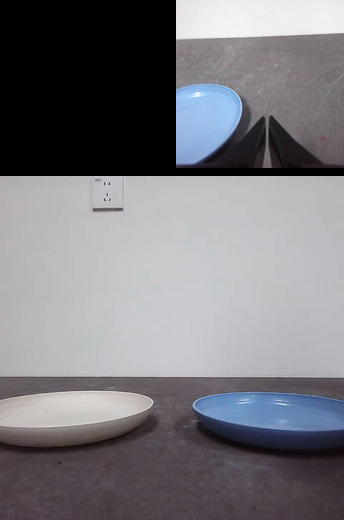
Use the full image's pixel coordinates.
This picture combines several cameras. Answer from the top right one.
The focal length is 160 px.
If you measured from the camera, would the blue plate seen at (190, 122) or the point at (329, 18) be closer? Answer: blue plate seen at (190, 122)
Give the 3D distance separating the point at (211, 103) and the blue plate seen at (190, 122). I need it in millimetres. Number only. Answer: 59
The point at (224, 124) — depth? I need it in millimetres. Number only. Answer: 286
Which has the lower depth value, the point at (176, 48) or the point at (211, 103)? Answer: point at (211, 103)
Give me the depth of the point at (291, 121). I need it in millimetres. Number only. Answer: 274
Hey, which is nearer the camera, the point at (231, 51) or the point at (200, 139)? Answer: point at (200, 139)
